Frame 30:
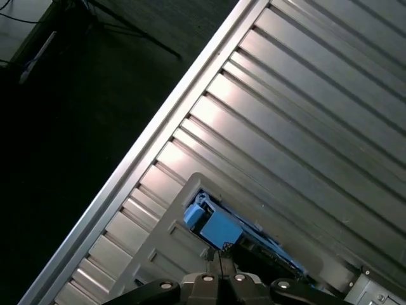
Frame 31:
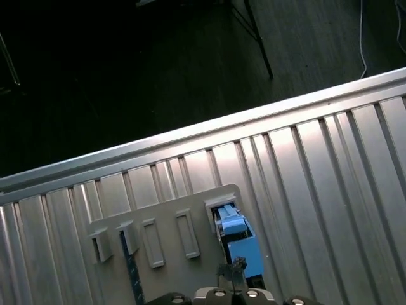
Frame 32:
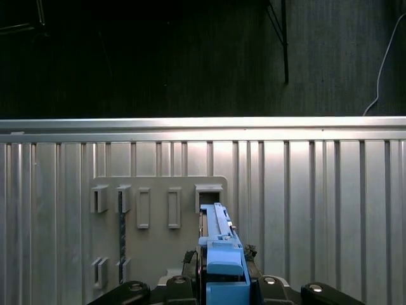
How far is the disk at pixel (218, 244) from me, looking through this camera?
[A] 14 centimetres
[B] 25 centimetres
[A]
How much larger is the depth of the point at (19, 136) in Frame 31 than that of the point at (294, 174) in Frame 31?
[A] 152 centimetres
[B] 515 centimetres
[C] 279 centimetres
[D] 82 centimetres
[D]
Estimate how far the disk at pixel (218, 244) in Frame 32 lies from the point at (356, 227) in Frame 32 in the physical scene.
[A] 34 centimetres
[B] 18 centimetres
[A]
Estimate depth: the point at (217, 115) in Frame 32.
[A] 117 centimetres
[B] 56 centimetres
[A]
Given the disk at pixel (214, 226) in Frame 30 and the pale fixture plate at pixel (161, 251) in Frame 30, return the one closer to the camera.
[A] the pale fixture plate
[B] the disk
[B]
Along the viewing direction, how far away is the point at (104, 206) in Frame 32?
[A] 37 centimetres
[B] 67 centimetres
[A]
